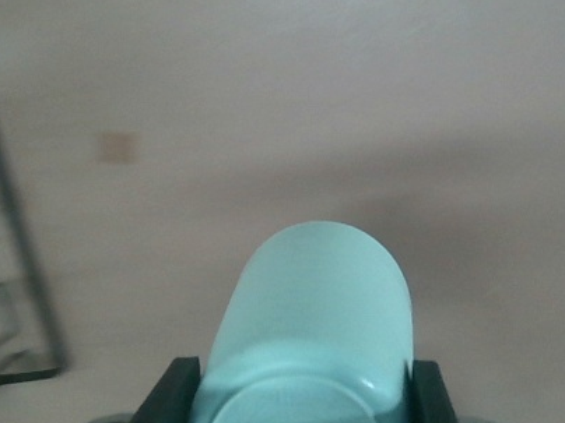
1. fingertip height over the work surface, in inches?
The tips are 9.4 inches up.
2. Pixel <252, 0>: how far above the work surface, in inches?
Its height is 0.0 inches.
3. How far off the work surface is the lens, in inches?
The camera is at 15.1 inches.
